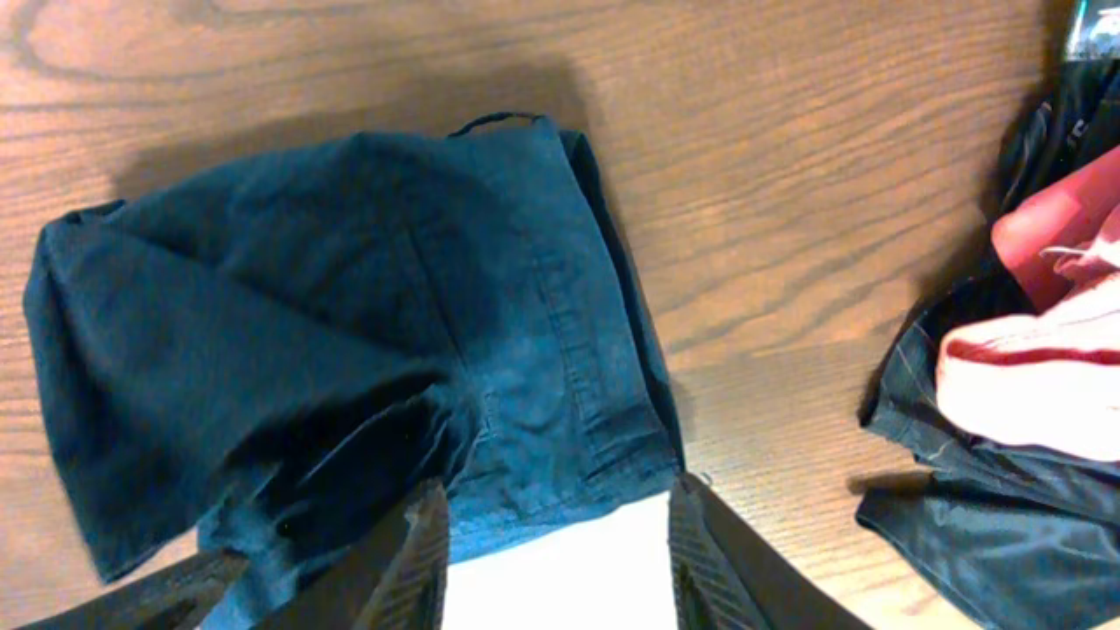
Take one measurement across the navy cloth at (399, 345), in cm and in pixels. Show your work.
Actual size ≈ 28.4 cm
Edges: (53, 450), (634, 275)
Size in pixels = √((634 - 53)² + (450 - 275)²) = 607 px
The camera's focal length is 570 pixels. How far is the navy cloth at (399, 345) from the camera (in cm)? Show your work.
Distance from the camera = focal length × actual size / size in pixels = 570 × 28.4 / 607 = 26.7 cm
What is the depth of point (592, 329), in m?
0.29
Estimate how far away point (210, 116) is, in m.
0.31
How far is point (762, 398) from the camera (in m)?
0.33
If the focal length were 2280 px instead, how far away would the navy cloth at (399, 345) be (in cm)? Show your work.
Distance from the camera = focal length × actual size / size in pixels = 2280 × 28.4 / 607 = 106.7 cm
